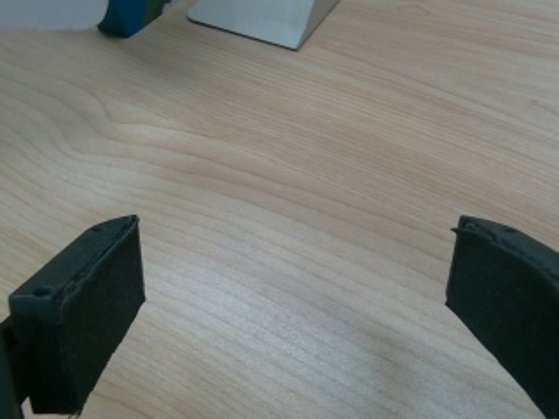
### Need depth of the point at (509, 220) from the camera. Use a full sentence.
The range from the camera to the point at (509, 220) is 16.0 centimeters.

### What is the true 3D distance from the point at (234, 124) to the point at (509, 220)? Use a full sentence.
Measured in 3D, the distance from the point at (234, 124) to the point at (509, 220) is 13.1 centimeters.

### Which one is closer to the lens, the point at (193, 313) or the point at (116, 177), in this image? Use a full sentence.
Between the point at (116, 177) and the point at (193, 313), the nearer to the camera turns out to be the point at (193, 313).

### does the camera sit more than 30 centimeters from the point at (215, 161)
no

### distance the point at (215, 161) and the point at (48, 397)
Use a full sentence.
In the real scene, the point at (215, 161) and the point at (48, 397) are separated by 12.9 centimeters, point to point.

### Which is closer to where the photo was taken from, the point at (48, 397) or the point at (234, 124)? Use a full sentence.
When the point at (48, 397) and the point at (234, 124) are compared by distance to the camera, the closer is the point at (48, 397).

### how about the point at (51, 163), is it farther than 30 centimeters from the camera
no

